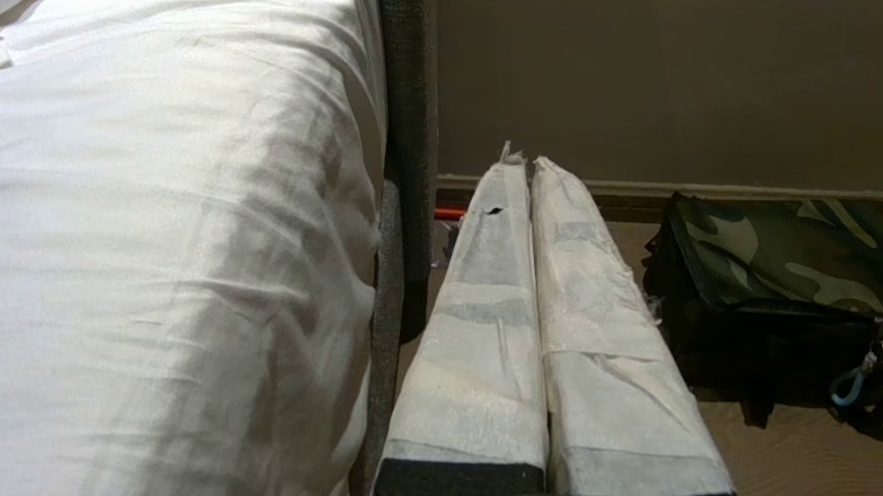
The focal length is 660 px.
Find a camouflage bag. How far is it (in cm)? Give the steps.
Location: (796, 285)
Edges: (789, 403), (807, 200)
Size in the image = sqrt((807 - 789)**2 + (403 - 200)**2) = 204 px
Actual size ~ 26.3 cm
Depth = focal length * actual size / size in the image = 660 * 26.3 / 204 = 85.1 cm
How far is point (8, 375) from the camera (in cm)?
20.7
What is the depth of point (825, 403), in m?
0.847
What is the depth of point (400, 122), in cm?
66.3
